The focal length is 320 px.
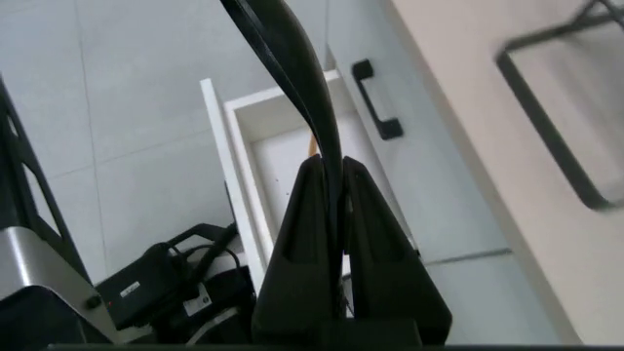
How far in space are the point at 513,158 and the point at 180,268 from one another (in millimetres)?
678

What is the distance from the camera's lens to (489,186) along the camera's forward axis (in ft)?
0.625

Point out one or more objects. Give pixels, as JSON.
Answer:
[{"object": "black long-handled spoon", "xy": [286, 54]}]

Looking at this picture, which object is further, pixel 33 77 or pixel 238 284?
pixel 33 77

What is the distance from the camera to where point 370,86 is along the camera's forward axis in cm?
38.5

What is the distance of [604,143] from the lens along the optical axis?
0.589 feet

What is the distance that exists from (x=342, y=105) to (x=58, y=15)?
53.48 inches

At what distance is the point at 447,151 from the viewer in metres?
0.265

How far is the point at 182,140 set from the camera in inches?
40.43

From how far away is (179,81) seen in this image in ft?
3.600

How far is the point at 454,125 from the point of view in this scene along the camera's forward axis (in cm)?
20.5

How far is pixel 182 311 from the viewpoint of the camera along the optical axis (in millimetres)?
706

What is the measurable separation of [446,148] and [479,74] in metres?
0.077

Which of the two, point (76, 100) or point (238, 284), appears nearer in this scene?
point (238, 284)

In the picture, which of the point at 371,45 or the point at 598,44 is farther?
the point at 371,45

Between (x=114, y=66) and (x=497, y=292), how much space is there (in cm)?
134.4

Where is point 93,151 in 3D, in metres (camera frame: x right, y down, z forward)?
(-0.722, -0.084, 1.063)

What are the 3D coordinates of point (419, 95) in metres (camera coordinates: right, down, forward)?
(0.097, -0.072, 0.279)
